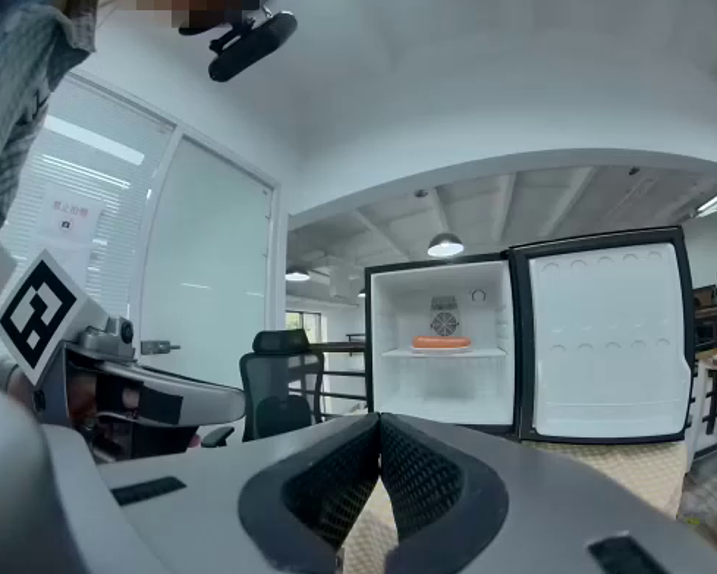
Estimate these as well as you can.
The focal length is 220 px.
Where along the depth axis is the food at <440, 344>, counting from the camera?
1: 29 cm
2: 58 cm
2

Can you tell me which is farther away, point <405, 128> or point <450, 366>?
1: point <405, 128>
2: point <450, 366>
1

How far from the camera would you say point <340, 278> is?
1: 439 cm
2: 766 cm
3: 1337 cm
1

How far is point <522, 184> from where the picture was taken?
1: 553 cm
2: 269 cm
2

Camera-wise, point <462, 287> or point <198, 347>, which is closer?
1: point <462, 287>
2: point <198, 347>
1

